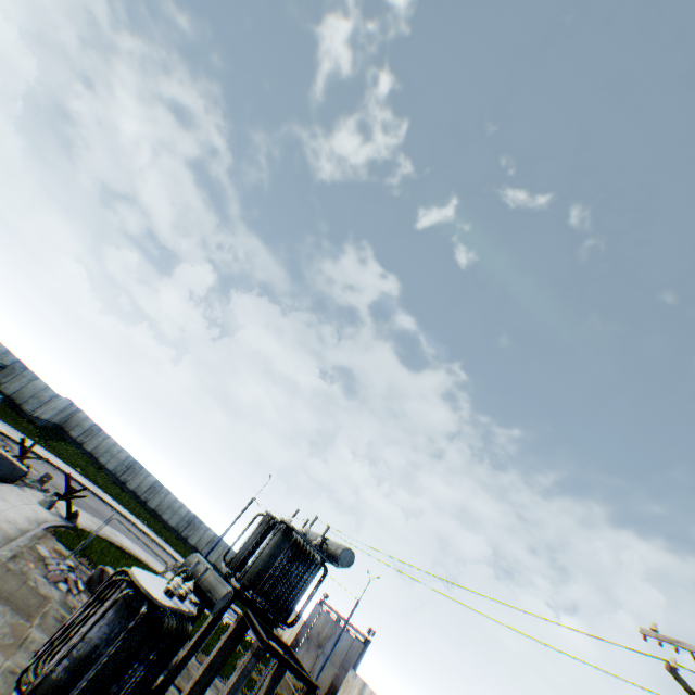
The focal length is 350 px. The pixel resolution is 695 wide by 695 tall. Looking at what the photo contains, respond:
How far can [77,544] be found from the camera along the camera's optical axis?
17.7 meters

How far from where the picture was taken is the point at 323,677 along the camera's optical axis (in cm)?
3231

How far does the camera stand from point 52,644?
7785 millimetres

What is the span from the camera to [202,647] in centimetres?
1855

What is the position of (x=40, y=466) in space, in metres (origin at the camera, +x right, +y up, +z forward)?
(-22.35, -8.66, 25.31)

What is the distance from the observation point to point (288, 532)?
14.4 metres

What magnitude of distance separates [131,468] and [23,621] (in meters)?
42.3

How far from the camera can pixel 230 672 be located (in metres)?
18.7

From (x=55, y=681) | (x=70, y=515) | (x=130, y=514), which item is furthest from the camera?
(x=130, y=514)

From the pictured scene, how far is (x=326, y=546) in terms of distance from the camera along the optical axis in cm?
1600

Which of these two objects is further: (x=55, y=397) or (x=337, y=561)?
(x=55, y=397)

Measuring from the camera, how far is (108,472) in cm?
4497

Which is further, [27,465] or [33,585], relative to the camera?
[27,465]

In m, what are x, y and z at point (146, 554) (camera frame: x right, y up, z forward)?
(-15.44, -15.86, 26.64)

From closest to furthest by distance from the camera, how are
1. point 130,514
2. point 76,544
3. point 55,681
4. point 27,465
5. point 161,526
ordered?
point 55,681, point 76,544, point 27,465, point 130,514, point 161,526

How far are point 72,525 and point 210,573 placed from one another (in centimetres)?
1415

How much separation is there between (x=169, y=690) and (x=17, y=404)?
109 ft

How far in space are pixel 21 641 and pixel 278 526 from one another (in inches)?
314

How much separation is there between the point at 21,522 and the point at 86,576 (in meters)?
3.58

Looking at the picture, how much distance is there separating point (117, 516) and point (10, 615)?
2557 centimetres

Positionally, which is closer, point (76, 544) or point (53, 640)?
point (53, 640)

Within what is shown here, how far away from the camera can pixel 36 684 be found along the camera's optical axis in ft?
23.4

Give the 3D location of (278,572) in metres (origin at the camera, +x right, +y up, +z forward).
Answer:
(-2.75, -8.98, 13.84)
